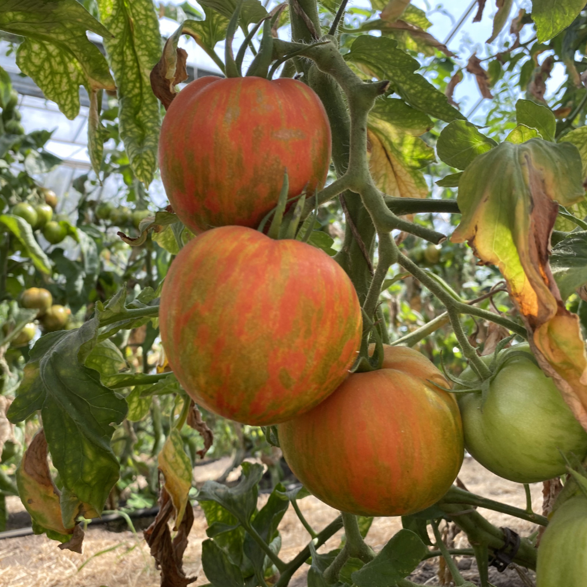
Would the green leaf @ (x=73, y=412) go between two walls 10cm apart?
Yep
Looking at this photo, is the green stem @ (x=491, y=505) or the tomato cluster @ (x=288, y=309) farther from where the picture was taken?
The green stem
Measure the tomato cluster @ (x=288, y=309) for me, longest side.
Roughly 18.4cm
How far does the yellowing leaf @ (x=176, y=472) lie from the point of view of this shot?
Roughly 48.8cm
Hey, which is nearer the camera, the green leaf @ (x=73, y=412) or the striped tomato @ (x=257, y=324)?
The striped tomato
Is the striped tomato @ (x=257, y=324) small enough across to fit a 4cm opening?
Nope
